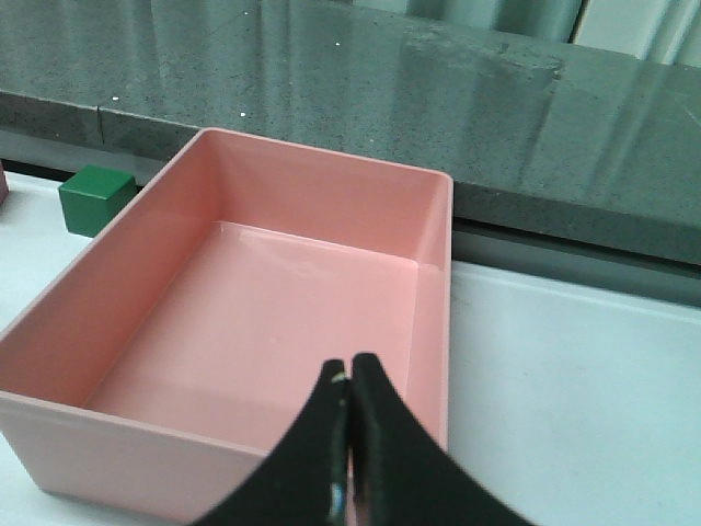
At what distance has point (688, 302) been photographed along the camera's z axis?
1.845 feet

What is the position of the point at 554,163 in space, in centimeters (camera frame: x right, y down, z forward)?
(22.0, -9.2, 57.4)

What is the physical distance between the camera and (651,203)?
0.529 metres

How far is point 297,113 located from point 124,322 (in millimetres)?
298

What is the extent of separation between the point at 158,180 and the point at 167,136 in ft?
0.409

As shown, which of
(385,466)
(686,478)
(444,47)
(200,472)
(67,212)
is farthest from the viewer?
(444,47)

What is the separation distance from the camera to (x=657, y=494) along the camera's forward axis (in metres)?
0.379

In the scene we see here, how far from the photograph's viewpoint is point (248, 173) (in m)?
0.523

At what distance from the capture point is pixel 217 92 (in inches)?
23.78

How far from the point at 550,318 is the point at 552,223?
0.299 ft

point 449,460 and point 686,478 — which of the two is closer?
point 449,460

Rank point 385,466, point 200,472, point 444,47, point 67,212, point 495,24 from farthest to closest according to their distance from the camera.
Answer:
1. point 495,24
2. point 444,47
3. point 67,212
4. point 200,472
5. point 385,466

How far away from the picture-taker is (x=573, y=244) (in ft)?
1.799

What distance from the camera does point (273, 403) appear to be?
1.276 ft

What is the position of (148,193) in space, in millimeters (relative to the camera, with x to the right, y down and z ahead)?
(-151, -43, 413)

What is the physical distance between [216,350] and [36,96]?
1.056ft

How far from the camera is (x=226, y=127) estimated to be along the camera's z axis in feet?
1.754

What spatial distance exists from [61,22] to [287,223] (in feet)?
1.470

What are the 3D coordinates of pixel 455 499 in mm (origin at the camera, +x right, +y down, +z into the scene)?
(13, 30, 65)

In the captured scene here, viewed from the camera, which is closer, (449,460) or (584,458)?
(449,460)

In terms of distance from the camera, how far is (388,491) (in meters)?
0.067

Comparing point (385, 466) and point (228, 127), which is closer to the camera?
point (385, 466)

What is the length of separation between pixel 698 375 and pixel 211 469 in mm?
435
